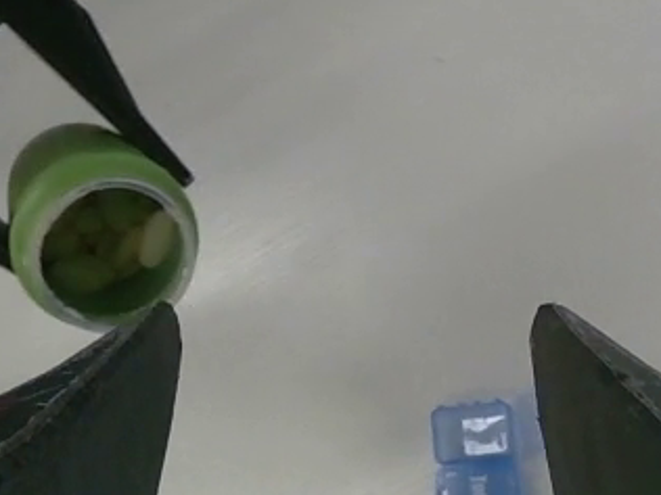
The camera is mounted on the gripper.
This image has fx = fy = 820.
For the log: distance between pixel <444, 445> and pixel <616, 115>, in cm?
~20.9 cm
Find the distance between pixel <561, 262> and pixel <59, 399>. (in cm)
~36.8 cm
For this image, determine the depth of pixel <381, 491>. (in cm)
~41.5 cm
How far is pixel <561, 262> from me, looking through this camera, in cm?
~43.3 cm
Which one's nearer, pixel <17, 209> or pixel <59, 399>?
pixel <59, 399>
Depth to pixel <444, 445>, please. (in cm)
~39.5 cm
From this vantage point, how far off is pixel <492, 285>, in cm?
~43.8 cm
